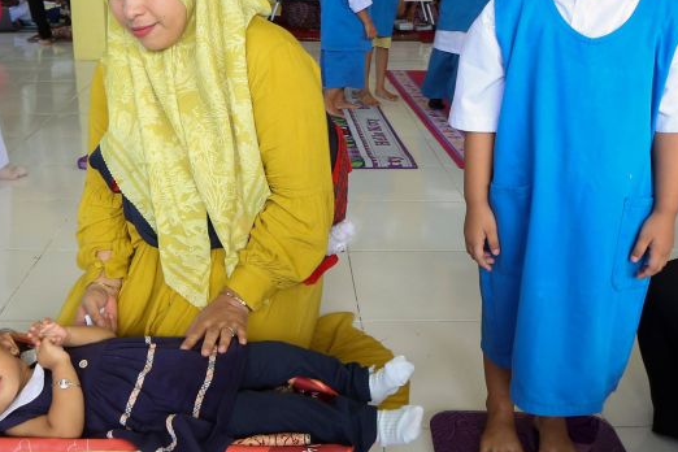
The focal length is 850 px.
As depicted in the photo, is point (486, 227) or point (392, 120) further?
point (392, 120)

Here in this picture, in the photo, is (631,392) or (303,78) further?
(631,392)

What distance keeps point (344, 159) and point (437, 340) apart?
0.61 meters

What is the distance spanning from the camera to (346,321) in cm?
208

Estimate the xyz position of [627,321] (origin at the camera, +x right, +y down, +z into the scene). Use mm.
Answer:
(532, 176, 1536)

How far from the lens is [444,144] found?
424 cm

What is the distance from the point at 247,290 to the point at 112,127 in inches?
16.3

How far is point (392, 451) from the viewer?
1.79m

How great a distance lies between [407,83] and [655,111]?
14.8 ft

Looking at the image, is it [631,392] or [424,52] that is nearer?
[631,392]

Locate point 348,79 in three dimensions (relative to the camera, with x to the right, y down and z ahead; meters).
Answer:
(0.06, -0.83, 4.84)

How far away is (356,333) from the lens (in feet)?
6.65

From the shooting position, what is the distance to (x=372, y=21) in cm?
497

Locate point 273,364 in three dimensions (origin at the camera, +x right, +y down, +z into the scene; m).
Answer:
(-0.12, 0.26, 1.63)

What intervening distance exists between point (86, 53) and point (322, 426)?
5337 mm

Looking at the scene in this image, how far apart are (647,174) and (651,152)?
0.04 metres

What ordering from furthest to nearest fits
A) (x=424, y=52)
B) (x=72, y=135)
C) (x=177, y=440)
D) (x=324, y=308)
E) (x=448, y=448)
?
(x=424, y=52) > (x=72, y=135) > (x=324, y=308) > (x=448, y=448) > (x=177, y=440)

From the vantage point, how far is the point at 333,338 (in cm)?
202

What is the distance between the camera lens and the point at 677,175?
1442mm

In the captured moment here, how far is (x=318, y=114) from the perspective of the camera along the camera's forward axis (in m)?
1.69

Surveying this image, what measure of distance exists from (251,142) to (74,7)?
5046 mm

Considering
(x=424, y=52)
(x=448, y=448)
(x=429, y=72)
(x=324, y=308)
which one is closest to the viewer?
(x=448, y=448)

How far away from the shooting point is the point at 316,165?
5.47 ft
